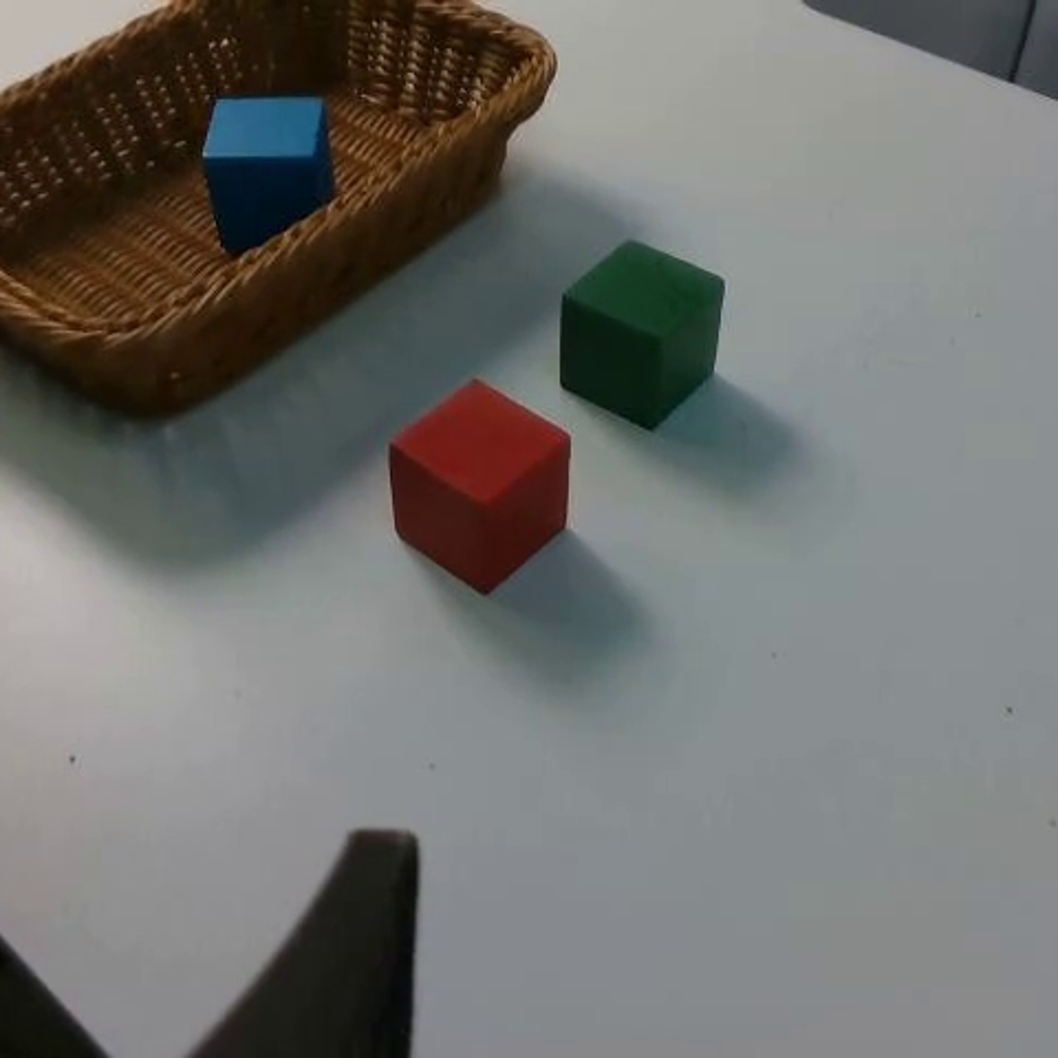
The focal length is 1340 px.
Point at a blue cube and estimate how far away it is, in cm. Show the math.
Location: (267, 166)
Opposite edges: (206, 178), (331, 167)
Apparent size = sqrt((331 - 206)^2 + (178 - 167)^2) = 125 px
Actual size ≈ 5.7 cm
Distance = focal length * actual size / apparent size = 1340 * 5.7 / 125 = 61.1 cm
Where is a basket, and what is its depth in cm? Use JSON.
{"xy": [318, 263], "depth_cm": 57.8}
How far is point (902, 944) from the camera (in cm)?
41.5
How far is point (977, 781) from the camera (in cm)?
45.4
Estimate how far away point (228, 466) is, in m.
0.56
